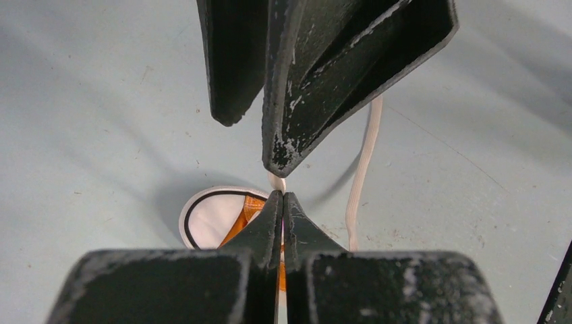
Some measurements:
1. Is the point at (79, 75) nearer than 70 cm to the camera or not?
yep
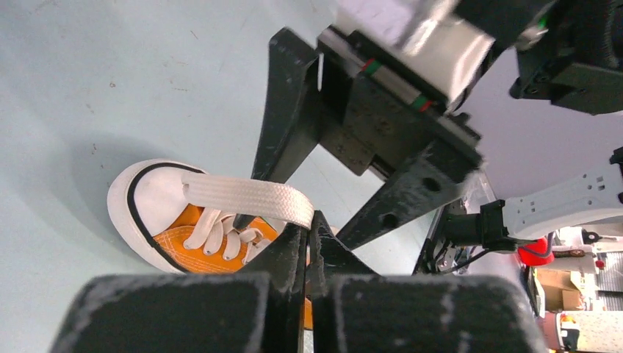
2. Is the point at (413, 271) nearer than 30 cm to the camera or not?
nope
